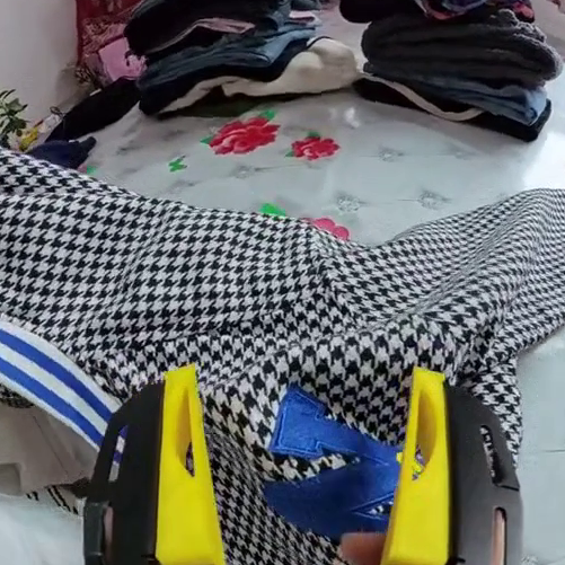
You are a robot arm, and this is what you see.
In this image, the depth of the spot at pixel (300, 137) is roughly 54.8cm.
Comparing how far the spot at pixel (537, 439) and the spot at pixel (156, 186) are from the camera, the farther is the spot at pixel (156, 186).
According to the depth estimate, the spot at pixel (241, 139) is 58.1cm from the camera.
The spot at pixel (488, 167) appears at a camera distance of 44.2cm.
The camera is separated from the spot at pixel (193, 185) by 52.3cm.
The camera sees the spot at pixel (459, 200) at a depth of 40.8cm.
